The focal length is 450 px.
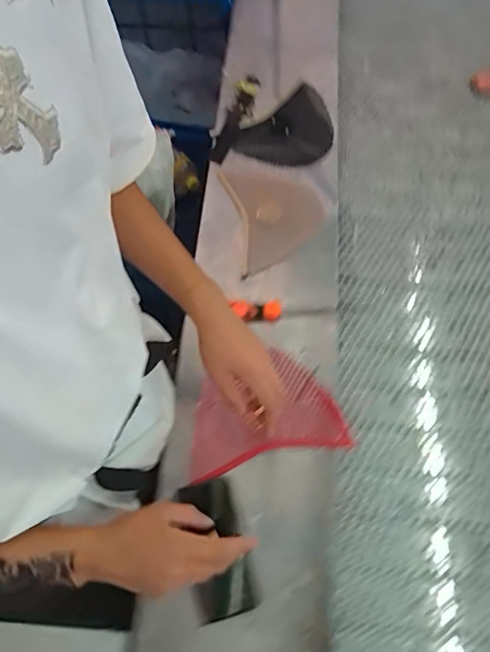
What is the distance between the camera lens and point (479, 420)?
0.706 metres

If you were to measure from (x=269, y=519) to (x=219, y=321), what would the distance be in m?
0.302

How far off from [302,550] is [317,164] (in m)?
0.647

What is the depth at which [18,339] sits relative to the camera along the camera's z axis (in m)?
0.280

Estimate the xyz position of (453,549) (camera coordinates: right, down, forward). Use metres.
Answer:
(0.288, 0.309, 0.626)

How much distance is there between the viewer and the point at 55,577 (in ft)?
1.377

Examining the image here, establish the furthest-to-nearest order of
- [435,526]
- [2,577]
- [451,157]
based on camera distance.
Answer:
[451,157] > [435,526] > [2,577]

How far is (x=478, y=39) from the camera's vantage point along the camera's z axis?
1062mm

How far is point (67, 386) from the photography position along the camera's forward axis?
34.3cm

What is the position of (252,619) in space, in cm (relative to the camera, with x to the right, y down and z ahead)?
(0.9, 36.2, 55.8)

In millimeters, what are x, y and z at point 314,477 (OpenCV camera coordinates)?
(100, 217, 647)

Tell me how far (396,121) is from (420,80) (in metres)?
0.117

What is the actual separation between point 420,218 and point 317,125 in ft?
0.895

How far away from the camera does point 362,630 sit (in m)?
0.588

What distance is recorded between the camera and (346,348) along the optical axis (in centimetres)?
73.5

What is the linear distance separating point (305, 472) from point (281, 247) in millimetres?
379

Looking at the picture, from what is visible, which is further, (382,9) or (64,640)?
(382,9)

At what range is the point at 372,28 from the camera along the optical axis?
1.052m

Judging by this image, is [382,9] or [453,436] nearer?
[453,436]

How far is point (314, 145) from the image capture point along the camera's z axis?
865 millimetres

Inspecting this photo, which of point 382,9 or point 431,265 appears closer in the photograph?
point 431,265

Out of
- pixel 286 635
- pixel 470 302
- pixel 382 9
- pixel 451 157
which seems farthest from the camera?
pixel 382 9

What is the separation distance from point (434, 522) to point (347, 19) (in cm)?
105.1
